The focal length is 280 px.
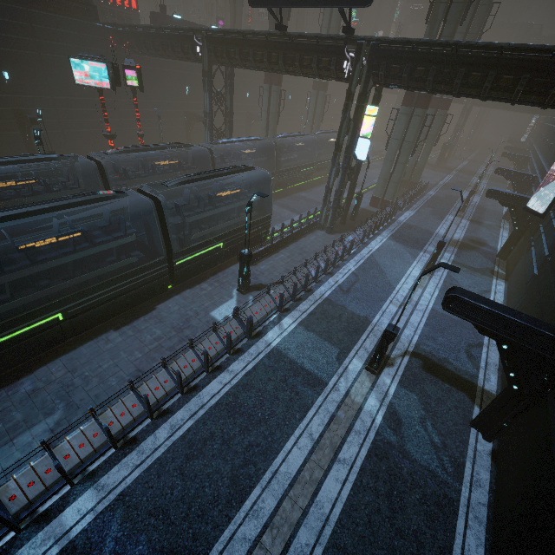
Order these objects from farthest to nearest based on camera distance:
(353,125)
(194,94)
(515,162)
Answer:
1. (515,162)
2. (194,94)
3. (353,125)

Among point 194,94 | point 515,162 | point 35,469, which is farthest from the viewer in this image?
point 515,162

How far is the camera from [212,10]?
63031mm

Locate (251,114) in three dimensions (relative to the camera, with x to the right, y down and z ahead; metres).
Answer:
(-4.09, -26.10, 44.31)

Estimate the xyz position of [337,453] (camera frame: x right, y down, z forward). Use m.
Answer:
(1.98, 5.80, 9.12)

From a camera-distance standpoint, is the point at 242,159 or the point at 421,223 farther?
the point at 421,223

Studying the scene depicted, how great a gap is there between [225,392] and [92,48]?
34550mm

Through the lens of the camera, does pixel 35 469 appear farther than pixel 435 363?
No

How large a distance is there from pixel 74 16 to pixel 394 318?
3689cm

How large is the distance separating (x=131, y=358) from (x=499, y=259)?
26.8 metres

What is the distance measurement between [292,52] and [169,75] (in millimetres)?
22164

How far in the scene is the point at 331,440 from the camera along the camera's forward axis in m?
9.41

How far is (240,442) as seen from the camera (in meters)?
9.02

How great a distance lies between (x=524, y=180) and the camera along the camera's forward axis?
28.6 metres

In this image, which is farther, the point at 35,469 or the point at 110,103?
the point at 110,103

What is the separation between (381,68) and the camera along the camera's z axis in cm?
1561

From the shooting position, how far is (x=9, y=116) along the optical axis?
24094mm

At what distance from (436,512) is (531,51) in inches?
757

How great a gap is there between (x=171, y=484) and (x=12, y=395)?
20.9 ft

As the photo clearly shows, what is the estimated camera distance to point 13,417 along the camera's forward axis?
8836 mm

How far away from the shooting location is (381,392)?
440 inches

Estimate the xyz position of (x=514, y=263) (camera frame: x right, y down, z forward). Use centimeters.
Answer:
(1745, -105, 2042)

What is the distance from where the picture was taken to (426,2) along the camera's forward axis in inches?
3014
